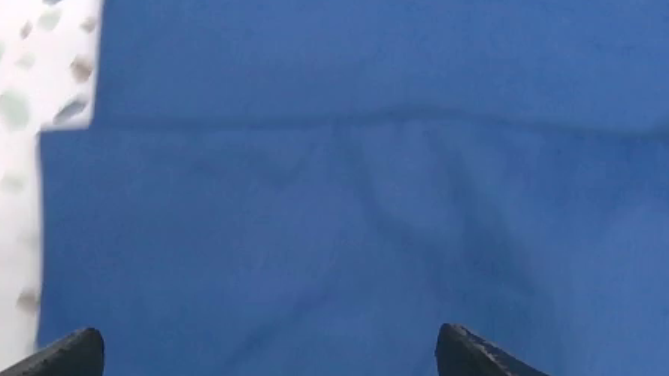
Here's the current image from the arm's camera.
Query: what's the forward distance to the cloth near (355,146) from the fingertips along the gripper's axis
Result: 0.145 m
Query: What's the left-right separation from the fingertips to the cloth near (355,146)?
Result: 0.035 m right
